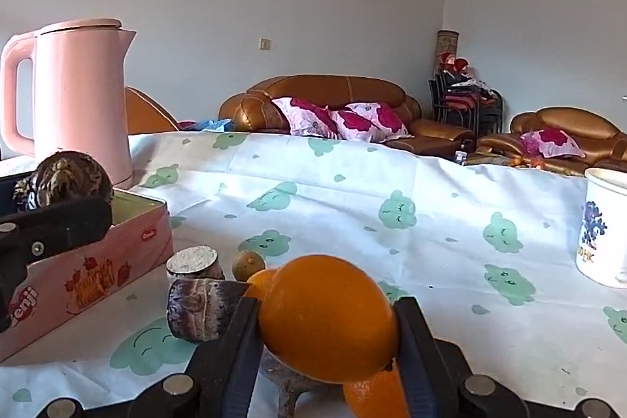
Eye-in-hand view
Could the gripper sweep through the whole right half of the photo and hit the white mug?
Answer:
yes
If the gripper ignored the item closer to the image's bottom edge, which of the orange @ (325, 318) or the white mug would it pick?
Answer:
the white mug
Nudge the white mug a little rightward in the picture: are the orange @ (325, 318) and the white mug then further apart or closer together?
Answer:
further apart
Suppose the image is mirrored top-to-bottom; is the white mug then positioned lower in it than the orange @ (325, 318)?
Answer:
yes
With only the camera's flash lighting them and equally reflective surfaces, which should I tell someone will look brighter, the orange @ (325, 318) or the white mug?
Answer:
the orange
